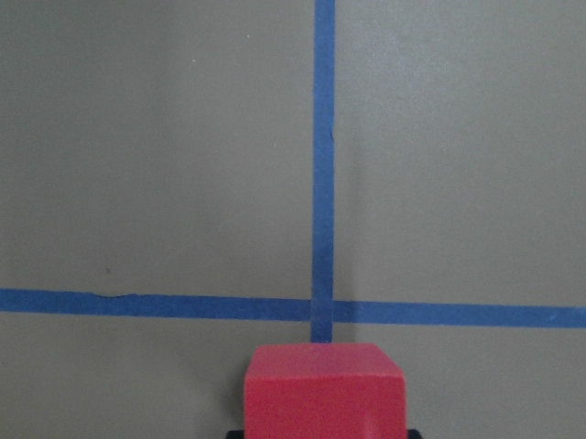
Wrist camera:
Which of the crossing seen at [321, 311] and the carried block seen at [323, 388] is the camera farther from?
The crossing.
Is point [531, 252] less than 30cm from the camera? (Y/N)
Y.
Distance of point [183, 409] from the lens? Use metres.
0.188m.
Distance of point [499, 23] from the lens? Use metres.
0.210m.
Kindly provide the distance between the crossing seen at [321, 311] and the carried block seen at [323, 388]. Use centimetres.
6.0cm.
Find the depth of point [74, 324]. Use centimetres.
18.9cm.
